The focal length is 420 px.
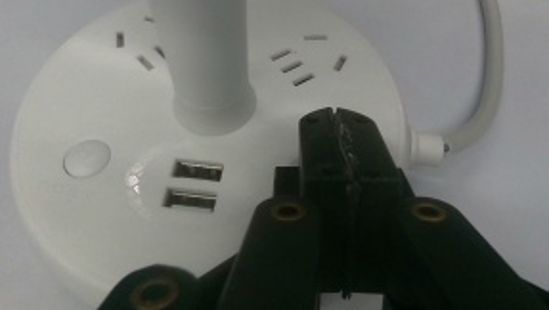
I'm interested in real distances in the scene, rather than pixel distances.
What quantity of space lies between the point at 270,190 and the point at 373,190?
32mm

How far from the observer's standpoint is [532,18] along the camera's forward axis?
19.3 centimetres

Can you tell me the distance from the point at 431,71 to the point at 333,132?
0.340 feet

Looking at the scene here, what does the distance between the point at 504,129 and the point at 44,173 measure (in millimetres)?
159

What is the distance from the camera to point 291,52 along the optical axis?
0.137 metres

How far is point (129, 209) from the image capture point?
0.357 ft

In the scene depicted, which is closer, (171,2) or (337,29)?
(171,2)

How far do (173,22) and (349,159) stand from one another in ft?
0.156

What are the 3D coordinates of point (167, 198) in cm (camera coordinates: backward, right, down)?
(-11.0, -2.8, 1.1)

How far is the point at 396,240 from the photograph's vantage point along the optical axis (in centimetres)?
7.3

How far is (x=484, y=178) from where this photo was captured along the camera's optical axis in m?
0.148

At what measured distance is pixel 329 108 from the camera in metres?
0.125

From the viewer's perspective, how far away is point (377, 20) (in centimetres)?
19.0

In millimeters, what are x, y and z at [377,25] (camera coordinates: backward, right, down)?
(-188, 48, -60)

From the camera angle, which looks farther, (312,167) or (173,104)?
(173,104)

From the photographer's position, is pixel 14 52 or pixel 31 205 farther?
pixel 14 52

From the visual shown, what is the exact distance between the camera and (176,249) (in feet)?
0.341

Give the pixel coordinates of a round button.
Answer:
(87,157)
